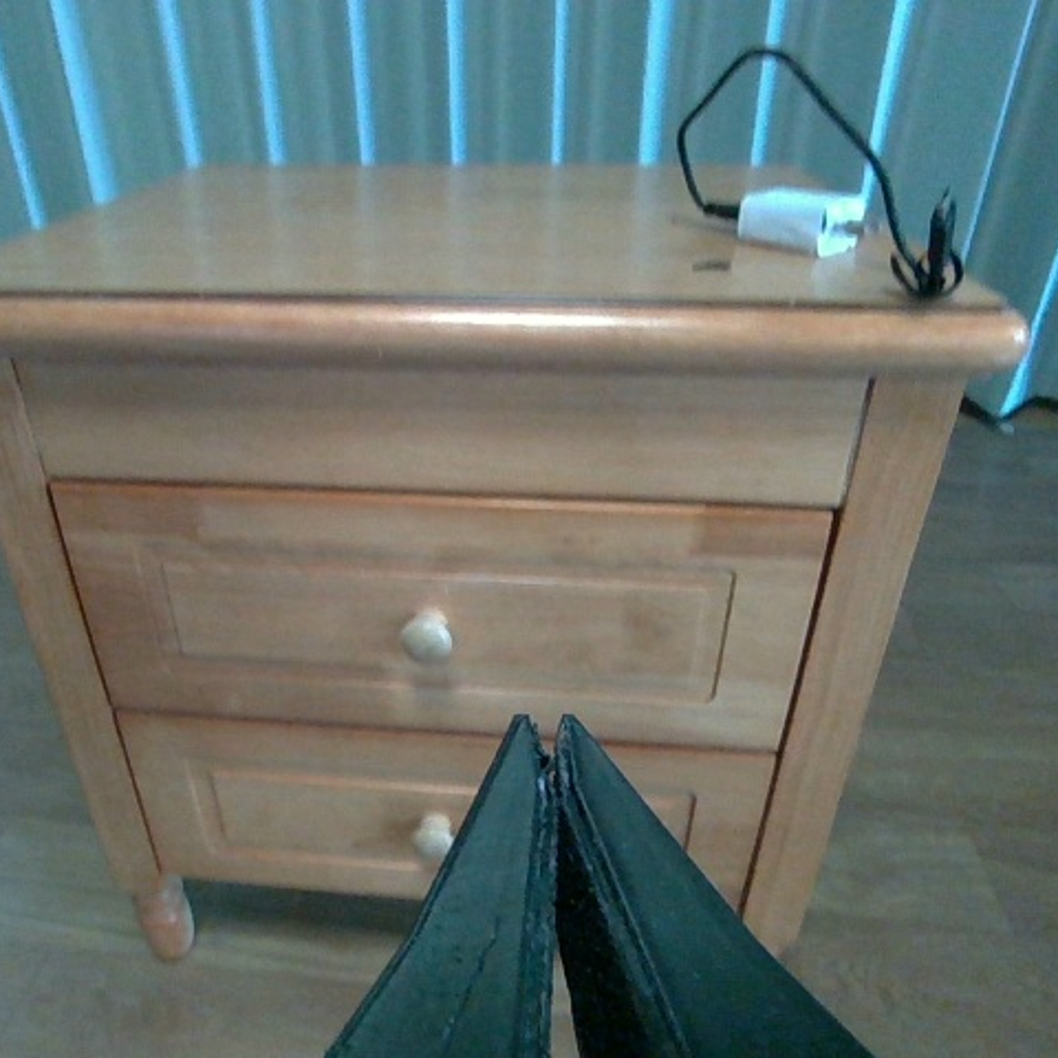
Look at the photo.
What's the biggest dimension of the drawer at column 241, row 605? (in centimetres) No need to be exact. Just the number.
37

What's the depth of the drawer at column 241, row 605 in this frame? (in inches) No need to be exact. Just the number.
18

